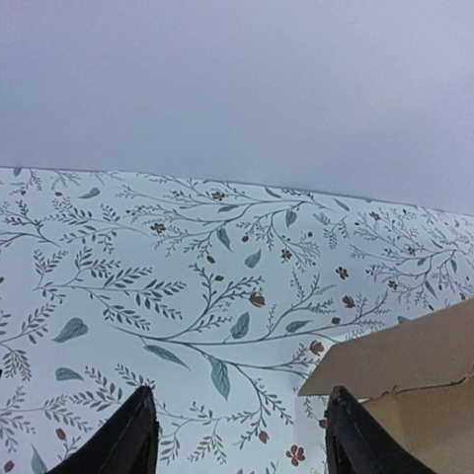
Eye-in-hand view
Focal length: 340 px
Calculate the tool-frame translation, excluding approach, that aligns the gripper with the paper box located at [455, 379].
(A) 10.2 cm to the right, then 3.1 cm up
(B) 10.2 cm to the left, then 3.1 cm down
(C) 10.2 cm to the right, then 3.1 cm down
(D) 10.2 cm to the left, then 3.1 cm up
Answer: C
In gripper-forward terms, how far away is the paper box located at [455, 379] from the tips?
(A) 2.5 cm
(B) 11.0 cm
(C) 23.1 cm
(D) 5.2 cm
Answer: A
